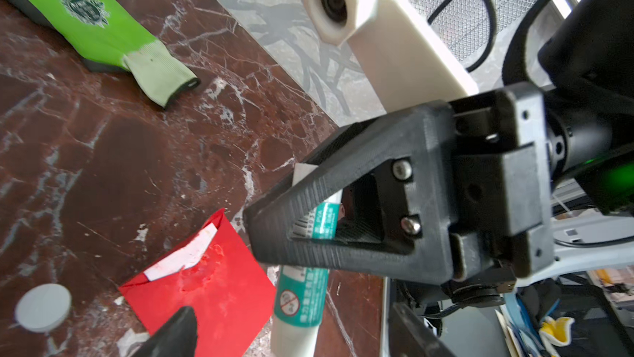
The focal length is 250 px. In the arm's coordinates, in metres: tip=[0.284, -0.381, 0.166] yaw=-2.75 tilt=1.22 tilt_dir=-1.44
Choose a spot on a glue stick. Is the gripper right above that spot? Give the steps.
Glue stick: pixel (298, 301)
Going straight down, the gripper lands at: (277, 322)
Offset right in the image ~ 0.005 m
Offset up in the image ~ 0.007 m
Image right, in the arm's axes = (cos(yaw), sin(yaw)) = (cos(-2.75), sin(-2.75)) = (-0.924, -0.382)
Image up, in the arm's axes = (-sin(yaw), cos(yaw)) = (0.382, -0.924)
Move = offset right * image right + offset up * image up = 0.005 * (-0.924, -0.382) + 0.007 * (0.382, -0.924) = (-0.002, -0.008) m
Target = tip + move = (0.284, -0.381) + (-0.002, -0.008) = (0.282, -0.389) m
Distance to move = sqrt((-0.002)**2 + (-0.008)**2) = 0.008 m
Lined up (within 0.02 m)? 0.008 < 0.02, so yes
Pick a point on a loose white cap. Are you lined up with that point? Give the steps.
Loose white cap: pixel (43, 307)
Going straight down, the gripper lands at: (277, 322)
Offset right in the image ~ -0.093 m
Offset up in the image ~ 0.017 m
Image right, in the arm's axes = (cos(yaw), sin(yaw)) = (cos(-2.75), sin(-2.75)) = (-0.924, -0.382)
Image up, in the arm's axes = (-sin(yaw), cos(yaw)) = (0.382, -0.924)
Move = offset right * image right + offset up * image up = -0.093 * (-0.924, -0.382) + 0.017 * (0.382, -0.924) = (0.092, 0.020) m
Target = tip + move = (0.284, -0.381) + (0.092, 0.020) = (0.376, -0.361) m
Distance to move = sqrt(0.092**2 + 0.020**2) = 0.094 m
Lined up (within 0.02 m)? 0.094 >= 0.02, so no
